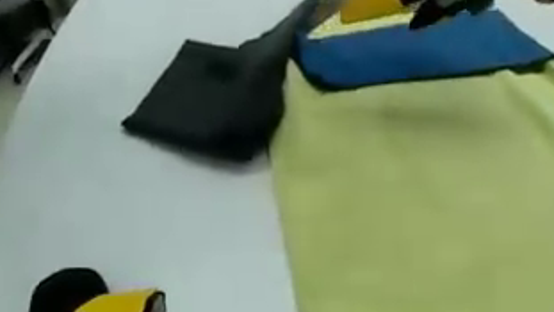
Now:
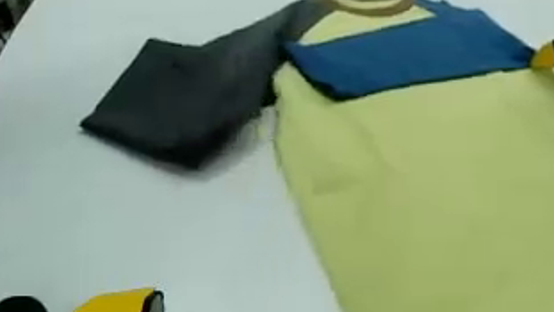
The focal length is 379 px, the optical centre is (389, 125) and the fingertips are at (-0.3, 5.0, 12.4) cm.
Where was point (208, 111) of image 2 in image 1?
[241, 108]
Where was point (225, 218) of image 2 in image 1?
[259, 209]
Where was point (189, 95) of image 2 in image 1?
[223, 93]
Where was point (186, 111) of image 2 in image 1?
[220, 108]
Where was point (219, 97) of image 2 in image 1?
[251, 93]
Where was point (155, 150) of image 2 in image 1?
[194, 146]
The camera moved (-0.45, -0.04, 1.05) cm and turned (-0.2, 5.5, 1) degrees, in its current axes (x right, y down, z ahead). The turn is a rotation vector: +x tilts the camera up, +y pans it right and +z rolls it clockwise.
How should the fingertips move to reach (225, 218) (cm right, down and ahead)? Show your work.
Same point in image 1: (259, 209)
Lens distortion: too large to triangulate
Depth ~ 21.5 cm
Right of the camera ~ -10.3 cm
Down from the camera ~ 5.8 cm
Offset = (right, down, depth) - fingertips = (-10.3, 5.8, 21.5) - (-0.3, 5.0, 12.4) = (-10.0, 0.8, 9.1) cm
Would the fingertips close on that exact spot? no
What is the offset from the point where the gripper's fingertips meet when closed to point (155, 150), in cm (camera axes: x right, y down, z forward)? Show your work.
Same point in image 1: (194, 146)
Lens distortion: too large to triangulate
Depth ~ 22.9 cm
Right of the camera ~ -16.4 cm
Down from the camera ~ 1.8 cm
Offset = (right, down, depth) - fingertips = (-16.4, 1.8, 22.9) - (-0.3, 5.0, 12.4) = (-16.1, -3.2, 10.5) cm
Would the fingertips close on that exact spot? no
